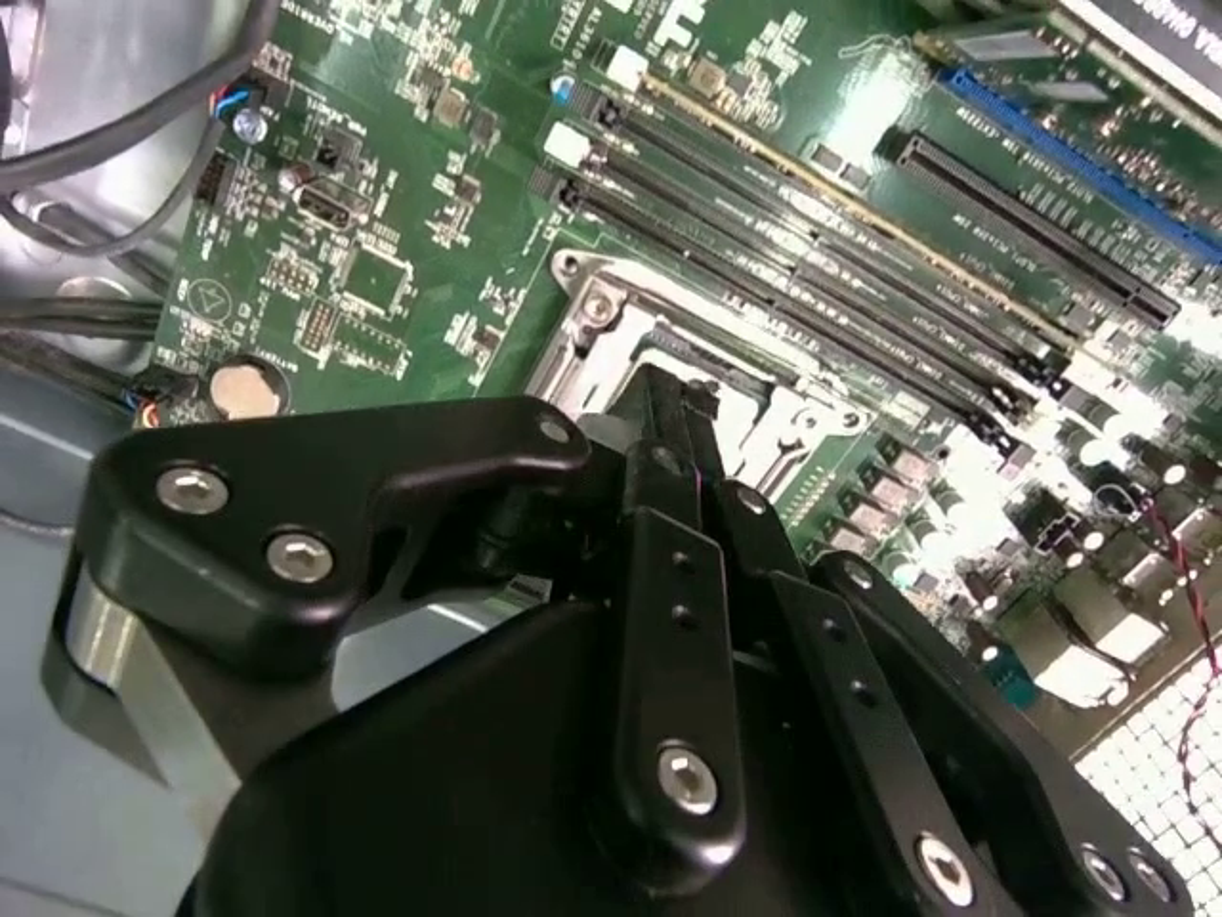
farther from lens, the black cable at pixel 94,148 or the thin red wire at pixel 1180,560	The thin red wire
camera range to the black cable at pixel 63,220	21.8 cm
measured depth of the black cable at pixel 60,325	22.5 cm
